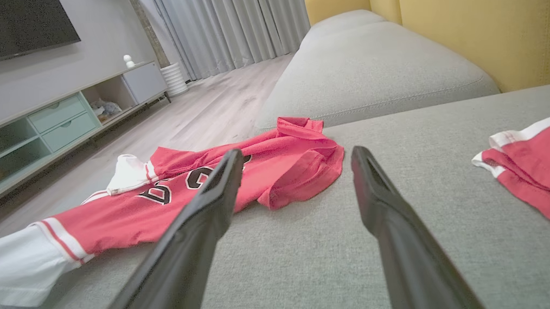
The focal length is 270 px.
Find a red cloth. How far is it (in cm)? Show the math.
Pixel: (277, 176)
Opposite edges: (40, 227), (338, 145)
Span in the image = √((338 − 40)² + (227 − 145)²) = 309 px
Real span ≈ 35.7 cm
Depth = focal length × real span / span in the image = 270 × 35.7 / 309 = 31.2 cm
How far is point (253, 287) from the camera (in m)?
0.209
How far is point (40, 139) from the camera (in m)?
1.732
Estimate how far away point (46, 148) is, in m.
1.763
